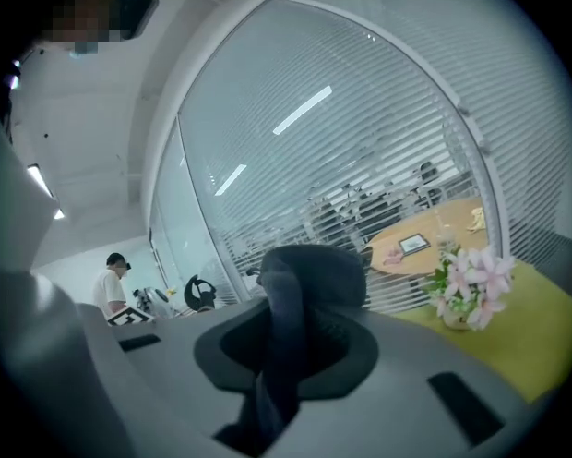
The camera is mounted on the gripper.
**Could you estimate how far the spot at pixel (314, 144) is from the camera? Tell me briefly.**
I'd say 14.2 inches.

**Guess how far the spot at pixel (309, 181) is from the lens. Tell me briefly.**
Maybe 15.6 inches.

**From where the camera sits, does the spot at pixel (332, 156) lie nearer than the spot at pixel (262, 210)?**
Yes

